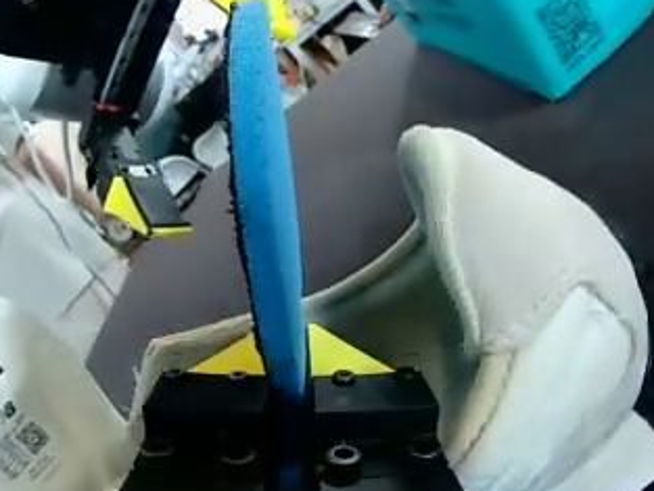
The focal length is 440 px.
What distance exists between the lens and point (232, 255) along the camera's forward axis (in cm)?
47.3

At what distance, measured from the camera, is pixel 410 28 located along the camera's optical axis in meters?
0.518

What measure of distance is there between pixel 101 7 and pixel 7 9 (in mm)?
49

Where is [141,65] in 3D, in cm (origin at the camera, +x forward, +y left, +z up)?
(19.4, 9.4, 8.8)

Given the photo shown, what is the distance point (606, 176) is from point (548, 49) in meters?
0.099

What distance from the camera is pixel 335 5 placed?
7.261 ft

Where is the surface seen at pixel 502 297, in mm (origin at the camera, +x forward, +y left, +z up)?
(80, -34, -11)

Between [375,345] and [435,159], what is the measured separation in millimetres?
70

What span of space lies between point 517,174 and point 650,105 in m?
0.185

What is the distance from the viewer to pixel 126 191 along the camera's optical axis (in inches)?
6.66

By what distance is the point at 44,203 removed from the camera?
2.982ft

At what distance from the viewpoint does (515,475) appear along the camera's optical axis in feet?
0.283

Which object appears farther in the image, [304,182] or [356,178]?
[304,182]

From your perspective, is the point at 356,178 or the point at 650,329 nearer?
the point at 650,329

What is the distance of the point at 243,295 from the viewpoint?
39.2 cm

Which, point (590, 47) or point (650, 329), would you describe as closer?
point (650, 329)

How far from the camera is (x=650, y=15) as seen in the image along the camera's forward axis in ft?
0.730
